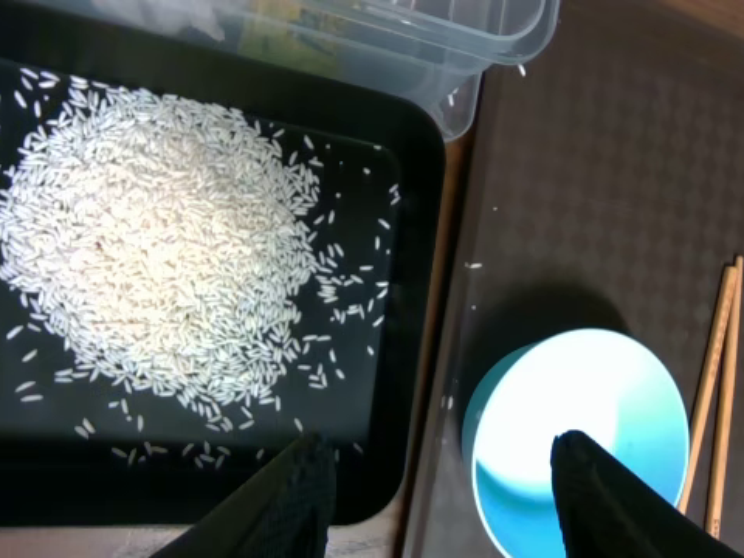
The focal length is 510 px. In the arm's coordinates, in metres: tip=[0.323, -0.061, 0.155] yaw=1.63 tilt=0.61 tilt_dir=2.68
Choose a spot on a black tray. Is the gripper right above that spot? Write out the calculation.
Black tray: pixel (34, 478)
Going straight down, the gripper lands at: (327, 366)
Gap right in the image ≈ -0.119 m
Gap up in the image ≈ -0.044 m
Image right, in the arm's axes = (cos(yaw), sin(yaw)) = (cos(1.63), sin(1.63)) = (-0.059, 0.998)
Image up, in the arm's axes = (-sin(yaw), cos(yaw)) = (-0.998, -0.059)
Move = gap right × image right + gap up × image up = -0.119 × (-0.059, 0.998) + (-0.044) × (-0.998, -0.059) = (0.051, -0.116) m
Target = tip + move = (0.323, -0.061) + (0.051, -0.116) = (0.374, -0.177) m
Length of the move = √(0.051² + (-0.116)²) = 0.127 m
Lined up (within 0.02 m)? 0.127 ≥ 0.02, so no
